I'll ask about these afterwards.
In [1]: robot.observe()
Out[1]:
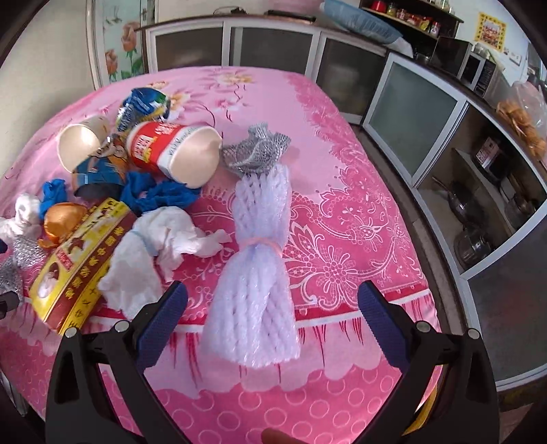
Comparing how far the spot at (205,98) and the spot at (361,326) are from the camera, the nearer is the spot at (361,326).
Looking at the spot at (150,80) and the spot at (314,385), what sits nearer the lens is the spot at (314,385).
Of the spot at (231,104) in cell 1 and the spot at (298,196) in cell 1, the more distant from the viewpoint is the spot at (231,104) in cell 1.
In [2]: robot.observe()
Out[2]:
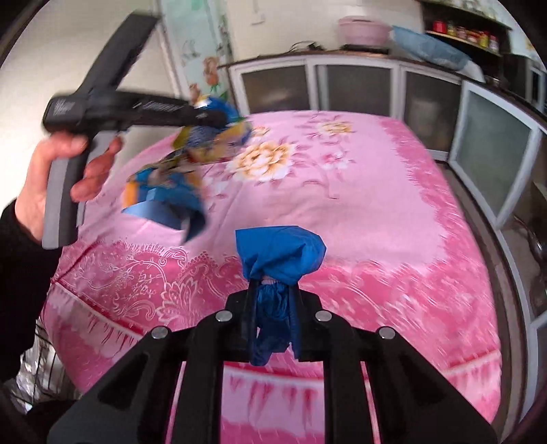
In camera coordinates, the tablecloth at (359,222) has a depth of 10.0 in.
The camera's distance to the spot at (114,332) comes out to 6.8 in.
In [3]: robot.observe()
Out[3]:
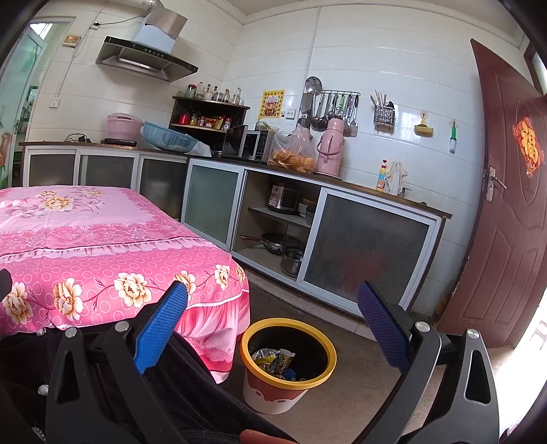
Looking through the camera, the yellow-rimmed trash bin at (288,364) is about 23.3 in away.
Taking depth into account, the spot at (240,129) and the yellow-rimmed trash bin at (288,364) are 58.2 in apart.
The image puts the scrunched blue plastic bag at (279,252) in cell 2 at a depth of 4.1 in.
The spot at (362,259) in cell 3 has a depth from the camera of 37.5 in.
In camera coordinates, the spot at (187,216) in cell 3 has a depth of 65.6 in.
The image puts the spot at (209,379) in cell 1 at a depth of 4.1 in.
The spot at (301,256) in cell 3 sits 51.5 in from the camera.
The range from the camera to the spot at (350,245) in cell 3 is 38.7 in.
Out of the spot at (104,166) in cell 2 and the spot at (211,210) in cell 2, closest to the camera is the spot at (104,166) in cell 2.
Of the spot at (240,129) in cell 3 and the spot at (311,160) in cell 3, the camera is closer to the spot at (311,160) in cell 3.
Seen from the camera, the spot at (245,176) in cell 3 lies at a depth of 50.8 in.
